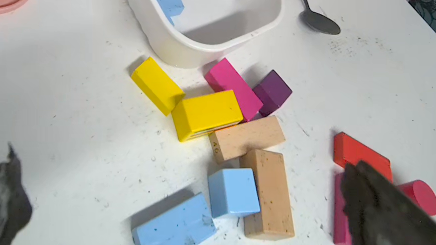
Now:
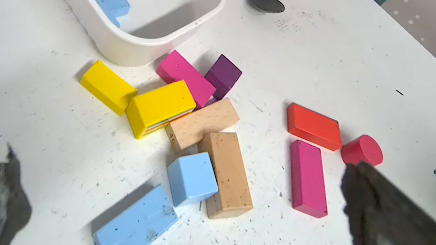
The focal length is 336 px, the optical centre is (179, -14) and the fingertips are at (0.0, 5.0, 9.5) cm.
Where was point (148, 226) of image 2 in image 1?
[186, 233]
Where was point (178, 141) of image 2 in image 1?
[221, 151]
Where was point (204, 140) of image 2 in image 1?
[248, 156]
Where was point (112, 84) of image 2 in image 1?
[161, 82]
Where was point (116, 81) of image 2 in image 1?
[166, 80]
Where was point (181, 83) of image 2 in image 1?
[230, 93]
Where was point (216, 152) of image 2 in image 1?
[260, 170]
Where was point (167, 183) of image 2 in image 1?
[208, 192]
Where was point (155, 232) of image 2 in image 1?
[193, 241]
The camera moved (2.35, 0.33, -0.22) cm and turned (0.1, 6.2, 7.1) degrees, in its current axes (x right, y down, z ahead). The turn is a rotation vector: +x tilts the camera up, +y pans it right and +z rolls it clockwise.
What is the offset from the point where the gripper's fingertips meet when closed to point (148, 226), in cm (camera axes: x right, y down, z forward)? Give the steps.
Match in image 1: (186, 233)
Lens distortion: small
Corrected for the turn = (186, 233) rotated by (-0.1, -6.2, -7.1) degrees = (180, 233)
Parallax in x = 180 - 148 = 32 px
Pixels from centre = 180 - 179 = 1 px
Depth = (focal length * move right - pixels from centre * move ahead) / parallax = (336 * 2.35 - 1 * (-0.22)) / 32 = (789.6 - (-0.22)) / 32 = 789.82 / 32 = 24.7 cm
Right of the camera ≈ -2.3 cm
Down from the camera ≈ 16.6 cm
From the fingertips = (right, down, depth) - fingertips = (-2.3, 16.6, 24.7) - (0.0, 5.0, 9.5) = (-2.3, 11.6, 15.2) cm
Between the fingers? no
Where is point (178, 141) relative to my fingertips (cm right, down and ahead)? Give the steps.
Match in image 1: (221, 151)
Lens distortion: small
Corrected for the turn = (221, 151) rotated by (-0.1, -6.2, -7.1) degrees = (204, 146)
Parallax in x = 204 - 178 = 26 px
Pixels from centre = 204 - 179 = 25 px
Depth = (focal length * move right - pixels from centre * move ahead) / parallax = (336 * 2.35 - 25 * (-0.22)) / 26 = (789.6 - (-5.5)) / 26 = 795.1 / 26 = 30.6 cm
Right of the camera ≈ -0.2 cm
Down from the camera ≈ 13.2 cm
From the fingertips = (right, down, depth) - fingertips = (-0.2, 13.2, 30.6) - (0.0, 5.0, 9.5) = (-0.2, 8.2, 21.1) cm
Between the fingers? no
